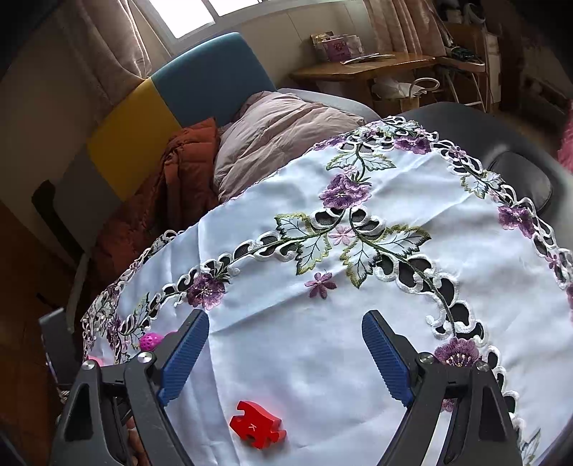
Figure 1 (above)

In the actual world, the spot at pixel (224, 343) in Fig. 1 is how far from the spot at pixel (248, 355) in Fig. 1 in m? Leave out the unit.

0.031

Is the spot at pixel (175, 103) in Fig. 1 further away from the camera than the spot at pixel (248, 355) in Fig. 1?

Yes.

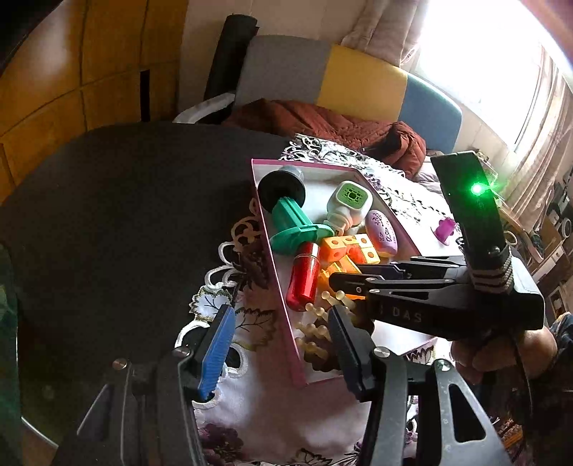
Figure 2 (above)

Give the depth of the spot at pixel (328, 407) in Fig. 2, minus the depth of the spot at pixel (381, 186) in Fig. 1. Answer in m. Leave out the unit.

-0.098

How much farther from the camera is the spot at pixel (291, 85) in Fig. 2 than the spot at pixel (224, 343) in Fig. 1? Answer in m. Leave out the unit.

0.573

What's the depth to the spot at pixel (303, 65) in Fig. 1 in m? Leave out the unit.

0.845

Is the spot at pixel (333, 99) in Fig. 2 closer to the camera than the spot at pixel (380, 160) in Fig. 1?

No.

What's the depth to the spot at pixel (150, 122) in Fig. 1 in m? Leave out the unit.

0.592

